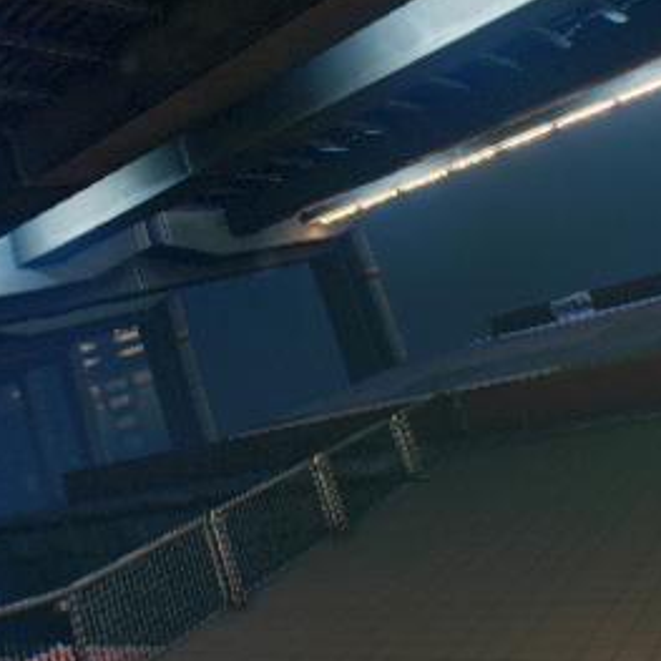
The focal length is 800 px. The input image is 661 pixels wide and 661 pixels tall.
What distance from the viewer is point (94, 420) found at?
69.1 m

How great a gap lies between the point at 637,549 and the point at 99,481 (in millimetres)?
18197

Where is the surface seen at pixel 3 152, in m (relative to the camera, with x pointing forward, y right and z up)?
(16.64, -7.28, 3.94)

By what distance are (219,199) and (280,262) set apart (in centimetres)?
614

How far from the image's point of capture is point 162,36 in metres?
13.5

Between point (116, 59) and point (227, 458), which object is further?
point (227, 458)

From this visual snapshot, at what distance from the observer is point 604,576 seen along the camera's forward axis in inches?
362

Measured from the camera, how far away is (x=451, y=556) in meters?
11.0

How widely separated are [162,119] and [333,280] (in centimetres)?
2962

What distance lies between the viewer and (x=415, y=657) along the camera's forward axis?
8507mm

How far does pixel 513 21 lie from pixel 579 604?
38.7 feet

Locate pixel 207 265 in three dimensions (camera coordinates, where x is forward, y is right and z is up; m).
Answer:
(35.42, -5.54, 3.05)

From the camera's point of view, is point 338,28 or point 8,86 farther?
point 8,86

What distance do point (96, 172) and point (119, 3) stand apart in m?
5.45

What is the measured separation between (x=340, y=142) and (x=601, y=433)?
59.8 ft

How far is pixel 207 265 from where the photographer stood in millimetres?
35418

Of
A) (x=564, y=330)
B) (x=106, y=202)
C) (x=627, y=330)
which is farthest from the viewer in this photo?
(x=564, y=330)

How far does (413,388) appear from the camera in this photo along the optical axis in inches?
1164

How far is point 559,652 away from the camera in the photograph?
7.88 metres

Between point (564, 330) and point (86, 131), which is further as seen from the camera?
point (564, 330)

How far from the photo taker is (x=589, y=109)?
32.2 m

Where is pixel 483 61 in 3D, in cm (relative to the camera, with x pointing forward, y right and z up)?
(2503, 471, 850)

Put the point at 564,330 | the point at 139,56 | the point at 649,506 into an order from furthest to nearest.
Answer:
the point at 564,330
the point at 139,56
the point at 649,506
